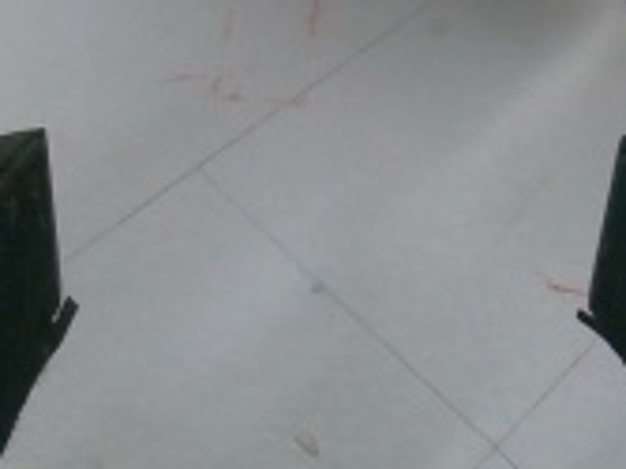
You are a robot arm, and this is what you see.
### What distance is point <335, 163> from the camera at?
19.7 cm.

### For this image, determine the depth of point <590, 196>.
19.6 cm.

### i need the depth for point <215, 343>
16.9 cm.

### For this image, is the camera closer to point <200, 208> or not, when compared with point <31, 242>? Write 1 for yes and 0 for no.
0

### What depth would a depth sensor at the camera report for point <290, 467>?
15.6 cm.

